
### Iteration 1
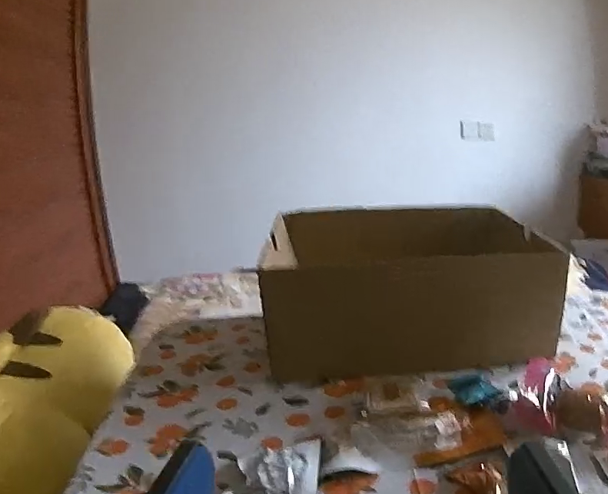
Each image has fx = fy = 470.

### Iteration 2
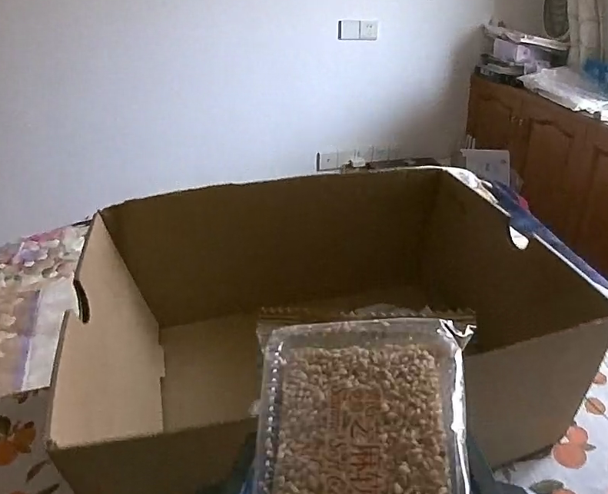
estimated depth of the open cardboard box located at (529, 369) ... 8.5 inches
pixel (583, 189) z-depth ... 60.6 inches
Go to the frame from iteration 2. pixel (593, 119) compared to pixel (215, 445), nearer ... pixel (215, 445)

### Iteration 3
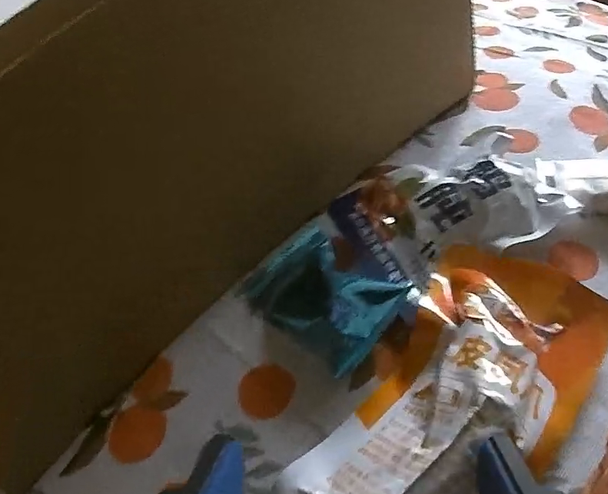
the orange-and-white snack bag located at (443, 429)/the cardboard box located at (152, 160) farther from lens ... the cardboard box
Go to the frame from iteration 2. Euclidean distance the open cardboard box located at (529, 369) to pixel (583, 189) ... 64.4 inches

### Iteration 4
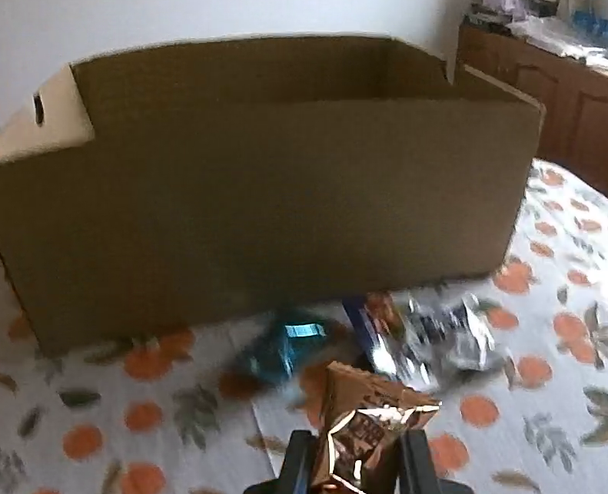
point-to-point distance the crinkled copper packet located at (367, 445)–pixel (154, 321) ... 7.1 inches
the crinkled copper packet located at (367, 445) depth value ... 4.1 inches
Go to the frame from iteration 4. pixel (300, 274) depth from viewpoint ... 10.4 inches
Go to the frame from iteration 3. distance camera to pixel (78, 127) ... 4.7 inches
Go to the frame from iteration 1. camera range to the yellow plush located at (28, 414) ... 21.1 inches
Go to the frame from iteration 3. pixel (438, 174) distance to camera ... 7.5 inches
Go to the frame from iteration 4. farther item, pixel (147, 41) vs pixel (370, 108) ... pixel (147, 41)
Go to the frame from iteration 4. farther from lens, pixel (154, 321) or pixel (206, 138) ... pixel (154, 321)
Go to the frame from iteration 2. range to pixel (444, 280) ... 16.6 inches
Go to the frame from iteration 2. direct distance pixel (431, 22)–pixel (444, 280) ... 74.3 inches
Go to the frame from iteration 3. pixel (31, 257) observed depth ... 4.9 inches
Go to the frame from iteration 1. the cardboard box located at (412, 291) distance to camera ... 16.8 inches
